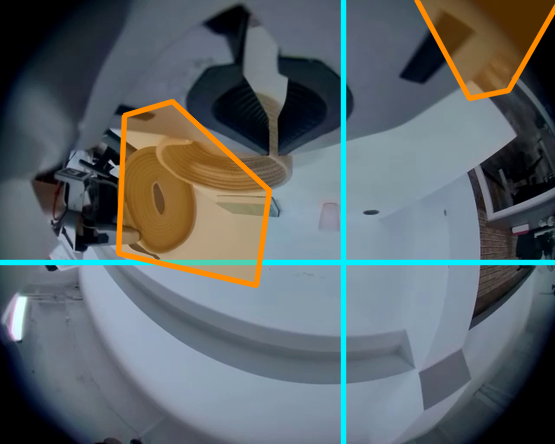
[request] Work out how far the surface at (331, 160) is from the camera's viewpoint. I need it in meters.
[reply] From where the picture was taken, the surface at (331, 160) is about 0.243 m away.
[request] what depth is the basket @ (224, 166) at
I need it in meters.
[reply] The distance between the lens and the basket @ (224, 166) is 0.236 m.
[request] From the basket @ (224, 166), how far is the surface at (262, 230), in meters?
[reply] As the crow flies, the basket @ (224, 166) to the surface at (262, 230) is 0.428 m.
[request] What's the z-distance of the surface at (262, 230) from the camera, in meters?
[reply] The surface at (262, 230) has a depth from the camera of 0.635 m.
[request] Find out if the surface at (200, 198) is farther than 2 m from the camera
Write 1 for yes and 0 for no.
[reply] 0
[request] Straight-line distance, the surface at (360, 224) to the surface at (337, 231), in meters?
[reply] The distance of the surface at (360, 224) from the surface at (337, 231) is about 0.219 m.
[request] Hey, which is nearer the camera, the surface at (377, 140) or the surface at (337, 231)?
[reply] Of the surface at (377, 140) and the surface at (337, 231), nearest the camera position is the surface at (377, 140).
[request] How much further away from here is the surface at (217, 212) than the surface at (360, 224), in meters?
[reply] Compared with the surface at (360, 224), the surface at (217, 212) is farther from the lens by 0.148 m.
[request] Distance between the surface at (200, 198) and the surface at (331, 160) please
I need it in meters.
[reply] Straight-line distance, the surface at (200, 198) to the surface at (331, 160): 0.779 m.
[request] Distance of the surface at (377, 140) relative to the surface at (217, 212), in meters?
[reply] Straight-line distance, the surface at (217, 212) to the surface at (377, 140): 0.743 m.
